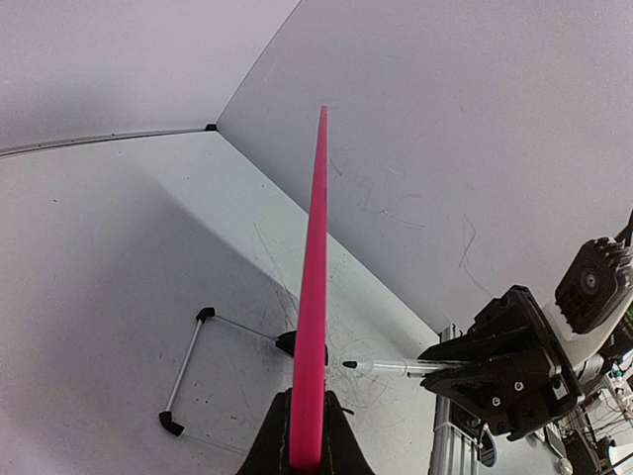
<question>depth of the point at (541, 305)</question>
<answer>61.9 centimeters</answer>
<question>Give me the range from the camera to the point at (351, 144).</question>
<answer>69.0 centimeters</answer>
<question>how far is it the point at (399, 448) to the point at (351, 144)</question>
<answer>56.9 centimeters</answer>
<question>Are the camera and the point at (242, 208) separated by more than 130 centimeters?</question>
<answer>no</answer>
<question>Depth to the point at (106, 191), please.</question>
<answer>40.2 centimeters</answer>
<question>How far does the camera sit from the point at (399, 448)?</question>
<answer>38.3 centimeters</answer>
